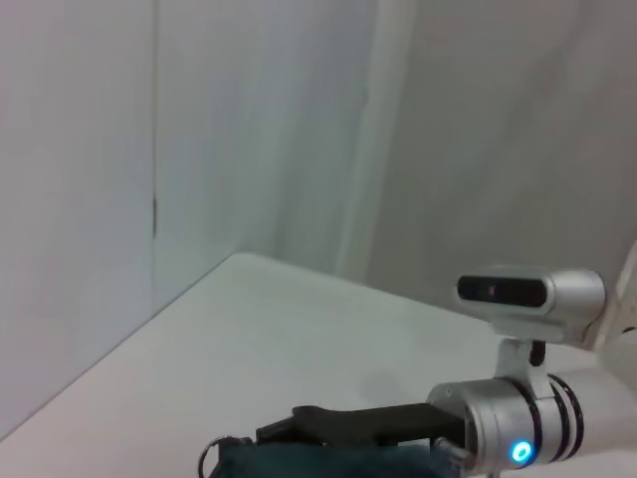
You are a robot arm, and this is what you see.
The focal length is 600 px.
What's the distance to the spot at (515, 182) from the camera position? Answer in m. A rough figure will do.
Roughly 1.42 m.
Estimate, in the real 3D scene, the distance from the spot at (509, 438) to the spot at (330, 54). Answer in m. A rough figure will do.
Just about 0.71 m.
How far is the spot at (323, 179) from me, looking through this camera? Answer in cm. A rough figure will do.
Depth: 109 cm.
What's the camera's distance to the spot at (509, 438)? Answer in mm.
I'd say 375 mm.
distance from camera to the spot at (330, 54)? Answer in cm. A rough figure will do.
About 94 cm.
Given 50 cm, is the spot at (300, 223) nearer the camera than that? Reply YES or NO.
NO
